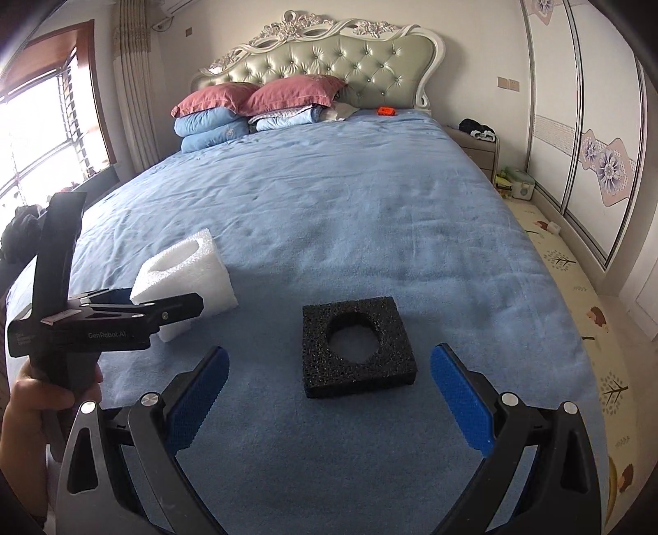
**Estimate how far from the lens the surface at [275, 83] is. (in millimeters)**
About 1215 millimeters.

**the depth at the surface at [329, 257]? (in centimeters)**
About 25.8 centimeters.

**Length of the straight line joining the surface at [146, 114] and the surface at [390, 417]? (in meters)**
About 2.566 meters.

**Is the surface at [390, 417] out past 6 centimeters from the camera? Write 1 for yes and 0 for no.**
1

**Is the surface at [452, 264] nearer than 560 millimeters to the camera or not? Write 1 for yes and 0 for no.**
1

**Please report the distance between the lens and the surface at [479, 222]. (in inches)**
About 11.4 inches.

